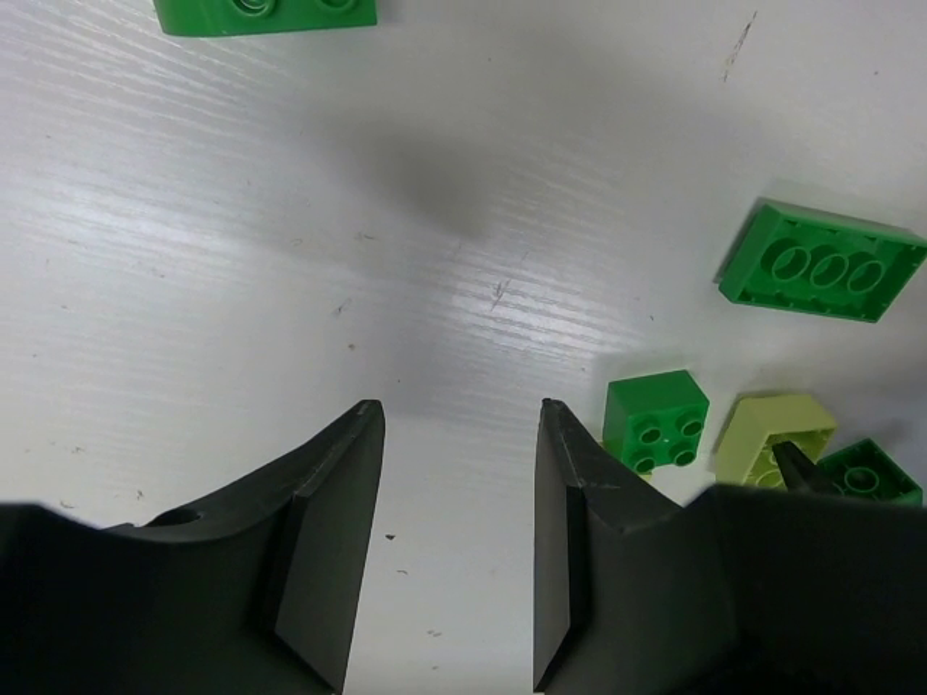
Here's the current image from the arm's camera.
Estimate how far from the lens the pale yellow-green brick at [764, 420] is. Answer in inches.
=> 9 inches
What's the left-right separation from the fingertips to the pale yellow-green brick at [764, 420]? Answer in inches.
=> Right by 5 inches
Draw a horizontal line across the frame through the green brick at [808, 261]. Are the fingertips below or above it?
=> Below
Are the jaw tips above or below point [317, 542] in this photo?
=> Above
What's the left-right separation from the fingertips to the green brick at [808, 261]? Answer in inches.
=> Right by 5 inches
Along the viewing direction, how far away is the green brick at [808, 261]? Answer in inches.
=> 7 inches
